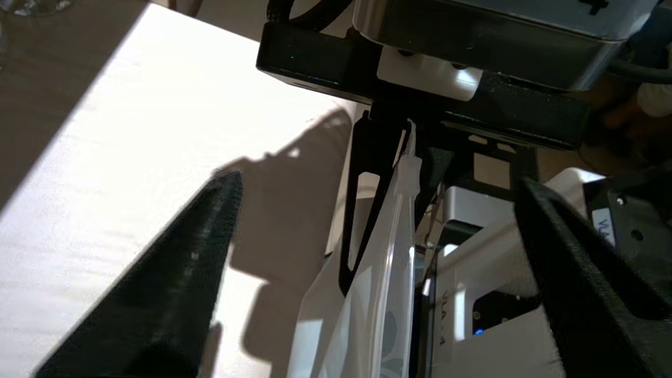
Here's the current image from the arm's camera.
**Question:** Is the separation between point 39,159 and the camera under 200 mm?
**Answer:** no

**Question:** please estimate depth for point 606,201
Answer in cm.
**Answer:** about 26.9 cm

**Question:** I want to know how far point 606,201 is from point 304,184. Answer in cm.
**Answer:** about 21.4 cm

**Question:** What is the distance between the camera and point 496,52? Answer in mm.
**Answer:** about 63 mm

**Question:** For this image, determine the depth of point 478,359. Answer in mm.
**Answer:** about 358 mm

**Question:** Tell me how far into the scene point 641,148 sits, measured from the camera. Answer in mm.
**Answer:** about 1619 mm

